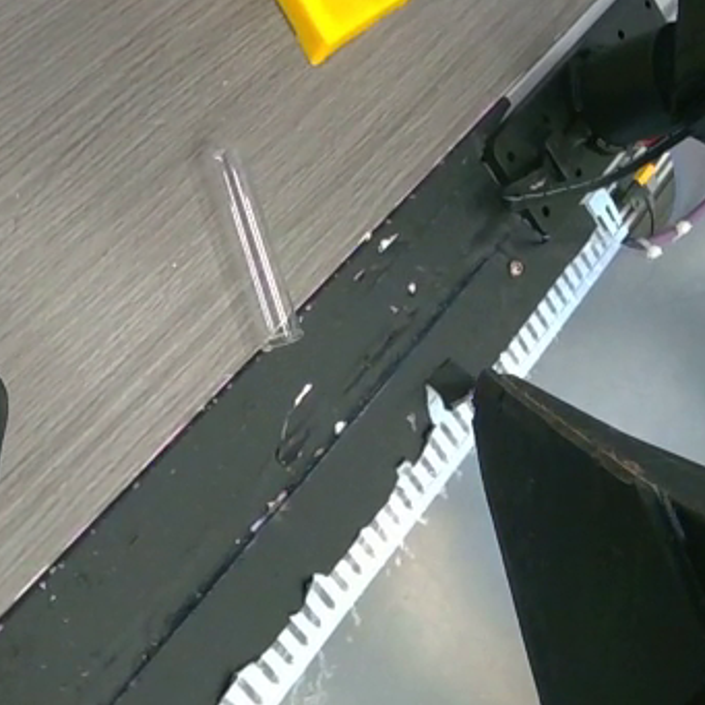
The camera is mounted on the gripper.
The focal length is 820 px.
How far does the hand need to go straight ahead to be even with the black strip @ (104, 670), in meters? Roughly 0.011 m.
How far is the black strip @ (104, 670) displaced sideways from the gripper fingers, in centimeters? Estimate: 6.1 cm to the left.
